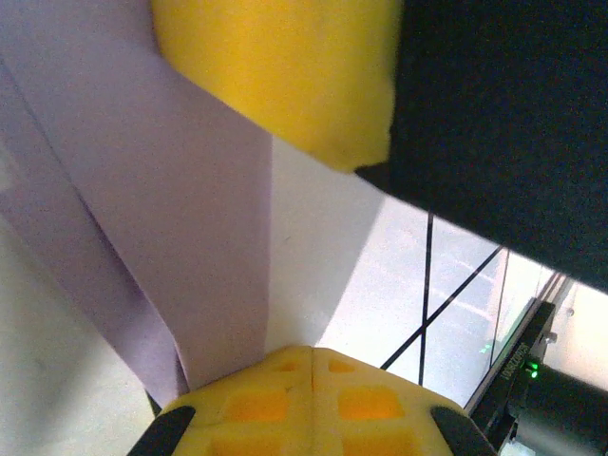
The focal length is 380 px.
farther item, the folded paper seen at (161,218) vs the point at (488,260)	The point at (488,260)
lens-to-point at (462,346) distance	195 mm
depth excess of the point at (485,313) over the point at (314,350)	124 mm
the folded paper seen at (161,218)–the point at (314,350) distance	49 mm
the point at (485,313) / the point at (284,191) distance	183 mm
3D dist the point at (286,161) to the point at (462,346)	165 mm
